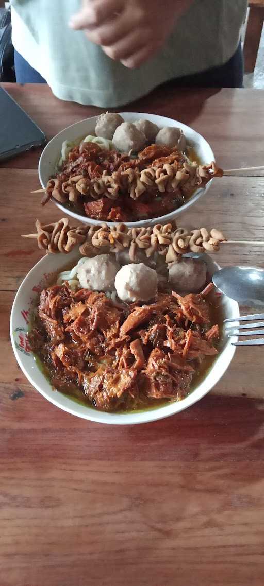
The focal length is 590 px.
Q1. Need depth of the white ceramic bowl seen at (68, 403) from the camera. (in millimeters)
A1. 444 millimeters

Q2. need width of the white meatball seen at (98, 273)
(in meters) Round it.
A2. 0.04 meters

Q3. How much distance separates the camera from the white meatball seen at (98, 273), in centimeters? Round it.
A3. 49 centimeters

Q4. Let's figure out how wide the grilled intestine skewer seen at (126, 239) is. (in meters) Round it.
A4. 0.03 meters

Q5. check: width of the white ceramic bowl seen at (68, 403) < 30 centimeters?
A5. Yes

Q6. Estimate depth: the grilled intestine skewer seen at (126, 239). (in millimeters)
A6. 497 millimeters

